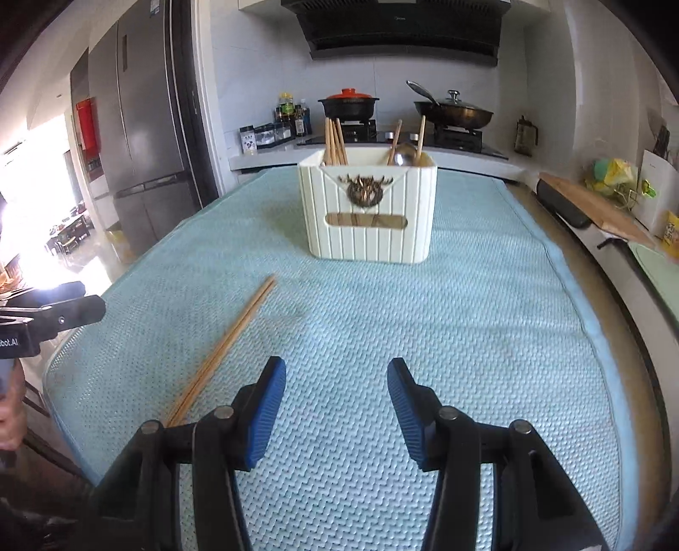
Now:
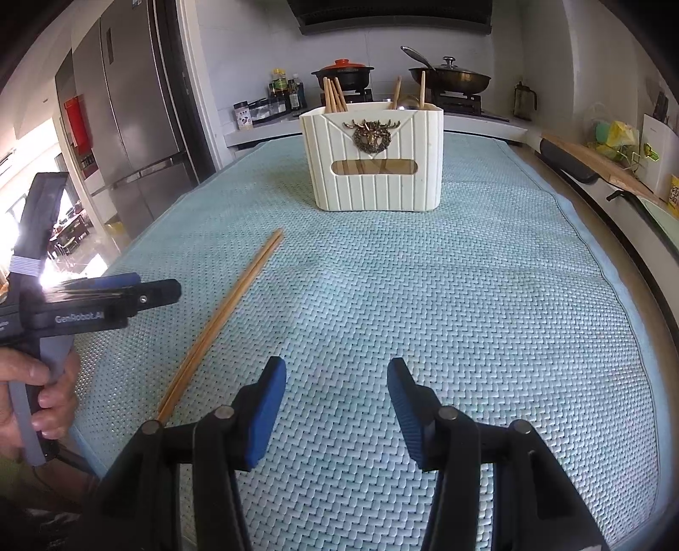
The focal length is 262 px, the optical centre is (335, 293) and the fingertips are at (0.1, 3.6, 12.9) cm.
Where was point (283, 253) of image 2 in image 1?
[275, 300]
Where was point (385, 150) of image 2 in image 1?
[378, 205]
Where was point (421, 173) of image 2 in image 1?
[411, 228]
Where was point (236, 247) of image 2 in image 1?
[232, 288]
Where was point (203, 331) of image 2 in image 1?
[199, 370]
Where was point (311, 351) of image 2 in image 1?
[293, 400]
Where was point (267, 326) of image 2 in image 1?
[256, 373]
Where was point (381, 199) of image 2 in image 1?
[371, 251]
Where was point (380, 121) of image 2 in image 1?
[373, 176]
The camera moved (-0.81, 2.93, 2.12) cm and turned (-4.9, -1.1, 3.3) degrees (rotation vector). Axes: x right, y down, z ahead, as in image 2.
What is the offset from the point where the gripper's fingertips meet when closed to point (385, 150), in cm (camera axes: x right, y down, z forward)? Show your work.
In image 1: (378, 205)
Lens distortion: too large to triangulate
Estimated depth ≈ 24.6 cm
Right of the camera ≈ 5.4 cm
Down from the camera ≈ -15.3 cm
From the fingertips = (right, down, depth) − fingertips = (5.4, -15.3, 24.6) − (0.1, 3.6, 12.9) = (5.3, -18.9, 11.7) cm
Between the fingers? no
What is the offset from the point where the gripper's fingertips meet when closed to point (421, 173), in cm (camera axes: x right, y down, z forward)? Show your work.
In image 1: (411, 228)
Lens distortion: too large to triangulate
Estimated depth ≈ 25.6 cm
Right of the camera ≈ 9.5 cm
Down from the camera ≈ -13.3 cm
From the fingertips = (right, down, depth) − fingertips = (9.5, -13.3, 25.6) − (0.1, 3.6, 12.9) = (9.4, -16.9, 12.7) cm
Between the fingers? no
